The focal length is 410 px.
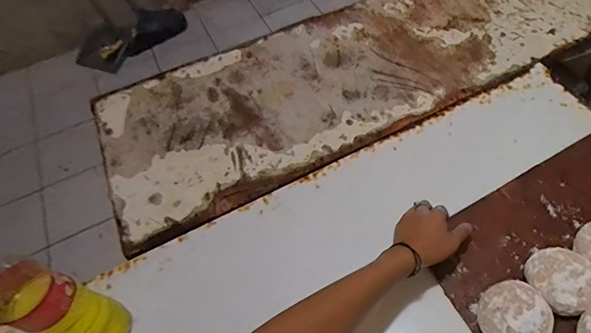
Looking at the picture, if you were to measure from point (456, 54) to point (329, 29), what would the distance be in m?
0.288

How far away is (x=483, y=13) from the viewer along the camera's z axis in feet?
2.808

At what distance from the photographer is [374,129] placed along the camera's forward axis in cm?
72.8

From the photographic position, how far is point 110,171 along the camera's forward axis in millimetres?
796

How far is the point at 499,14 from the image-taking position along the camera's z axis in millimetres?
844

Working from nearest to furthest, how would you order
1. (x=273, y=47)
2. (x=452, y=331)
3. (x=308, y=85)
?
(x=452, y=331) → (x=308, y=85) → (x=273, y=47)

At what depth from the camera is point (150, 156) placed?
80.2 centimetres

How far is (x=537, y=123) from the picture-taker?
642 mm

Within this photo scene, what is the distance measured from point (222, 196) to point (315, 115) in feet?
0.723

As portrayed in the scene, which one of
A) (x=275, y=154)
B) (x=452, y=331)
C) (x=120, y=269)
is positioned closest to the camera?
(x=452, y=331)

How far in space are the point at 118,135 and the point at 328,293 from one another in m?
0.569

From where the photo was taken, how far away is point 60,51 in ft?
7.025

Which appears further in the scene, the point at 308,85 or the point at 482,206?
the point at 308,85

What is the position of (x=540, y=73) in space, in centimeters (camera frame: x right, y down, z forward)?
(46.2, -17.7, 70.5)

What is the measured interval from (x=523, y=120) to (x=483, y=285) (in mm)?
317

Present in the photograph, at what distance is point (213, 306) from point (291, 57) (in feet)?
1.677

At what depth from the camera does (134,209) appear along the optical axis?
0.720 meters

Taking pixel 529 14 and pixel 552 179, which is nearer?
pixel 552 179

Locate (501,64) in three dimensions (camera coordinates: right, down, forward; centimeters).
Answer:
(41.1, -20.5, 75.8)

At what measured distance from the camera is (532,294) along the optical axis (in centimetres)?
44.8

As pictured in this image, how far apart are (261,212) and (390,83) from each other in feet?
1.183

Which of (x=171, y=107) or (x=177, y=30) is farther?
(x=177, y=30)

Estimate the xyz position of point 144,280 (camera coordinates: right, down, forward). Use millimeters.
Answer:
(-206, 161, 624)
